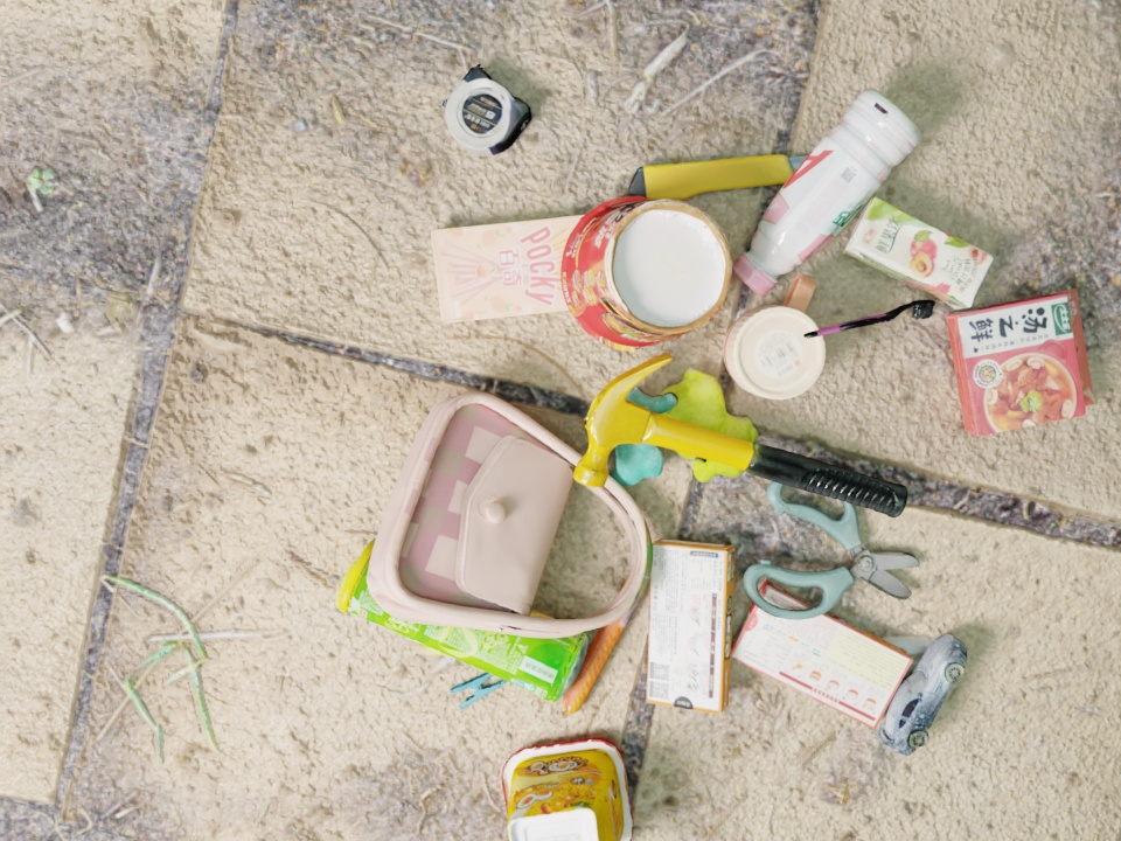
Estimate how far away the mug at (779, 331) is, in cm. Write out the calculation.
Edge pixels: (797, 275), (796, 396)
Actual span parallel to the image plane ≈ 10.6 cm
Apparent span = sqrt((797 - 796)^2 + (396 - 275)^2) = 121 px
Focal length ≈ 1070 px
Distance from the camera = focal length * actual span / apparent span = 1070 * 10.6 / 121 = 93.7 cm
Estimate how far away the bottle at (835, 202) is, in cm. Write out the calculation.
Edge pixels: (899, 108), (745, 283)
Actual span parallel to the image plane ≈ 20.5 cm
Apparent span = sqrt((899 - 745)^2 + (283 - 108)^2) = 233 px
Distance from the camera = focal length * actual span / apparent span = 1070 * 20.5 / 233 = 94.1 cm
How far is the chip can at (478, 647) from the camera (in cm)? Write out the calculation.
Edge pixels: (347, 569), (579, 671)
Actual span parallel to the image plane ≈ 22.8 cm
Apparent span = sqrt((579 - 347)^2 + (671 - 569)^2) = 253 px
Distance from the camera = focal length * actual span / apparent span = 1070 * 22.8 / 253 = 96.4 cm
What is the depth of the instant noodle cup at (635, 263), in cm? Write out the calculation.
Edge pixels: (560, 276), (731, 276)
Actual span parallel to the image plane ≈ 14.6 cm
Apparent span = 731 - 560 = 171 px
Distance from the camera = focal length * actual span / apparent span = 1070 * 14.6 / 171 = 91.4 cm
